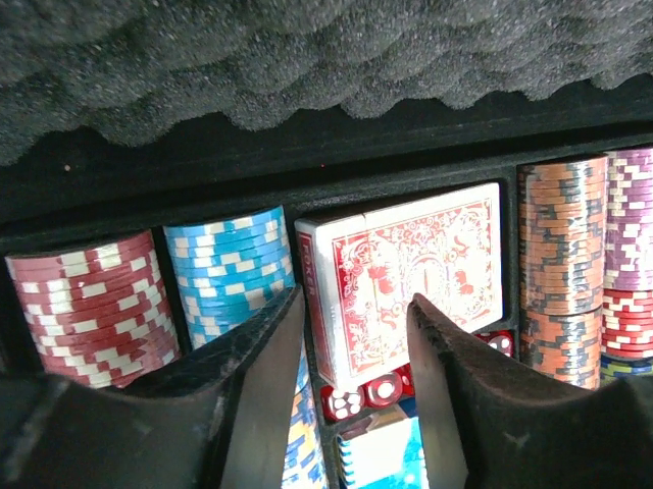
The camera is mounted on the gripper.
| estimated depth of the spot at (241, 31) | 8.1 cm |
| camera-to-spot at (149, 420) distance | 4.6 cm |
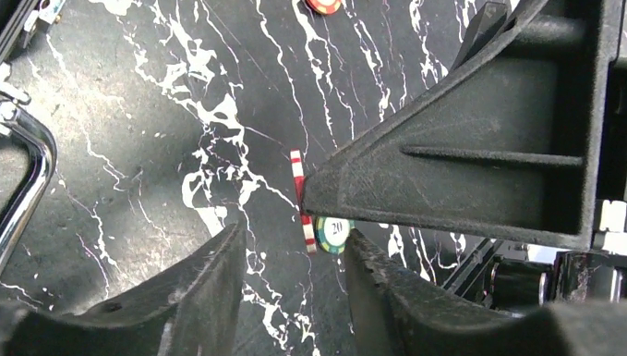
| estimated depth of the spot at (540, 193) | 12.2 cm |
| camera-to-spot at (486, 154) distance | 11.9 cm |
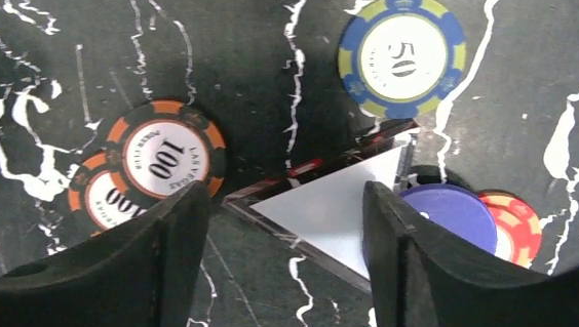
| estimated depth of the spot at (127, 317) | 8.5 cm |
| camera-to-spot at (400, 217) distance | 10.6 cm |
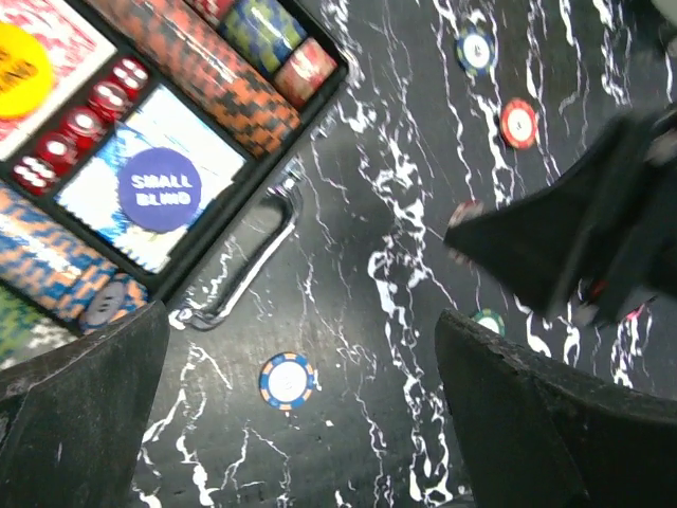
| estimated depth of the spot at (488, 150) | 40.2 cm |
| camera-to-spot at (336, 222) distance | 34.0 cm |
